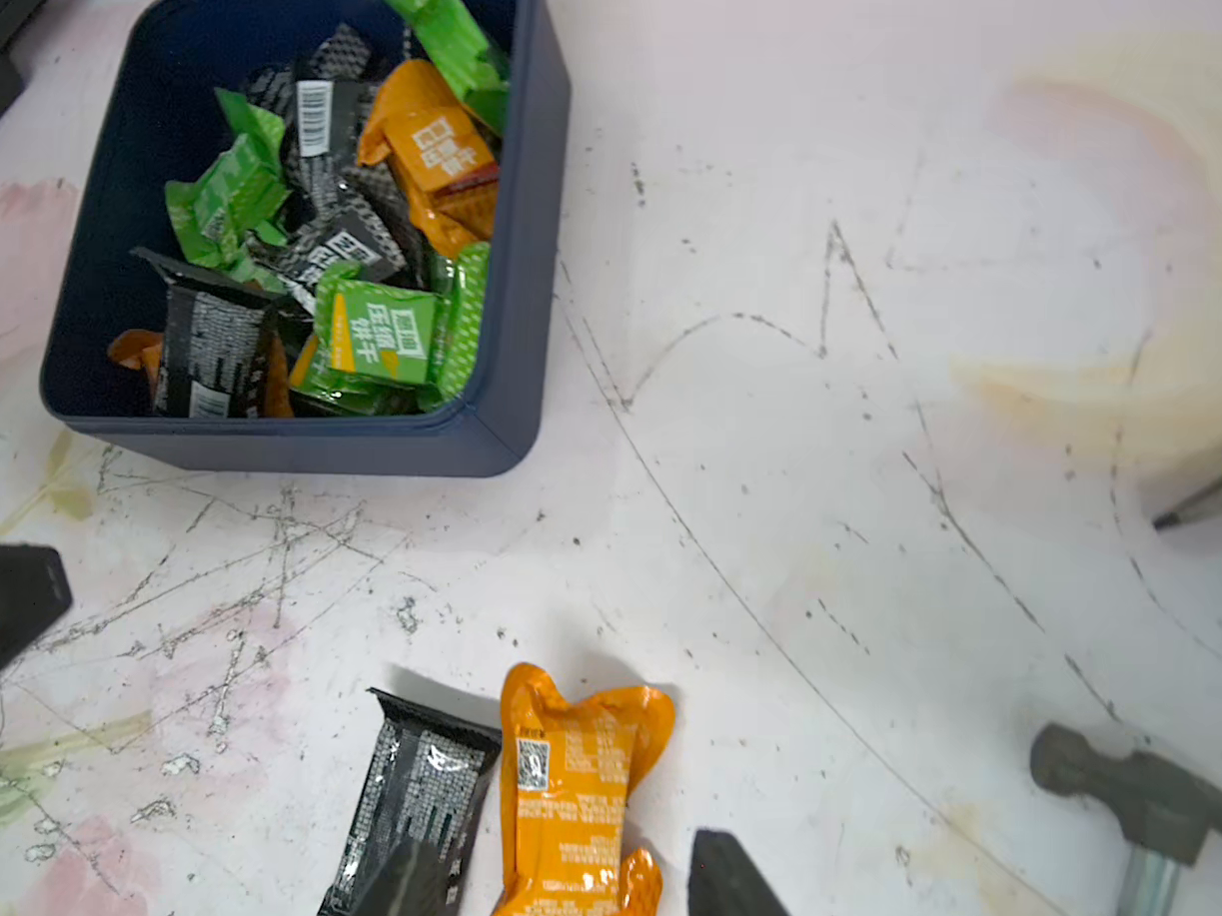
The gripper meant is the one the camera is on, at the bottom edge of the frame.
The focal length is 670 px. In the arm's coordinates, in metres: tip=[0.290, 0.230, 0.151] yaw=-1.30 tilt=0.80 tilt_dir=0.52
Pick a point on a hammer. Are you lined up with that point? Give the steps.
Hammer: at (1161, 800)
Going straight down, the gripper lands at: (661, 788)
Offset right in the image ≈ 0.133 m
Offset up in the image ≈ 0.003 m
Image right, in the arm's axes = (cos(yaw), sin(yaw)) = (cos(-1.30), sin(-1.30)) = (0.267, -0.964)
Image up, in the arm's axes = (-sin(yaw), cos(yaw)) = (0.964, 0.267)
Move = offset right * image right + offset up * image up = 0.133 * (0.267, -0.964) + 0.003 * (0.964, 0.267) = (0.038, -0.127) m
Target = tip + move = (0.290, 0.230) + (0.038, -0.127) = (0.328, 0.103) m
Distance to move = sqrt(0.038^2 + (-0.127)^2) = 0.133 m
Lined up (within 0.02 m)? 0.133 >= 0.02, so no
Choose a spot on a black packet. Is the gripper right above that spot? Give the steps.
Black packet: at (429, 775)
Going straight down, the gripper lands at: (661, 788)
Offset right in the image ≈ -0.077 m
Offset up in the image ≈ 0.004 m
Image right, in the arm's axes = (cos(yaw), sin(yaw)) = (cos(-1.30), sin(-1.30)) = (0.267, -0.964)
Image up, in the arm's axes = (-sin(yaw), cos(yaw)) = (0.964, 0.267)
Move = offset right * image right + offset up * image up = -0.077 * (0.267, -0.964) + 0.004 * (0.964, 0.267) = (-0.017, 0.075) m
Target = tip + move = (0.290, 0.230) + (-0.017, 0.075) = (0.273, 0.305) m
Distance to move = sqrt((-0.017)^2 + 0.075^2) = 0.077 m
Lined up (within 0.02 m)? 0.077 >= 0.02, so no
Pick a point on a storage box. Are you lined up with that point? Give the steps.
Storage box: at (236, 26)
Going straight down, the gripper lands at: (661, 788)
Offset right in the image ≈ -0.171 m
Offset up in the image ≈ 0.296 m
Image right, in the arm's axes = (cos(yaw), sin(yaw)) = (cos(-1.30), sin(-1.30)) = (0.267, -0.964)
Image up, in the arm's axes = (-sin(yaw), cos(yaw)) = (0.964, 0.267)
Move = offset right * image right + offset up * image up = -0.171 * (0.267, -0.964) + 0.296 * (0.964, 0.267) = (0.240, 0.244) m
Target = tip + move = (0.290, 0.230) + (0.240, 0.244) = (0.530, 0.474) m
Distance to move = sqrt(0.240^2 + 0.244^2) = 0.342 m
Lined up (within 0.02 m)? 0.342 >= 0.02, so no
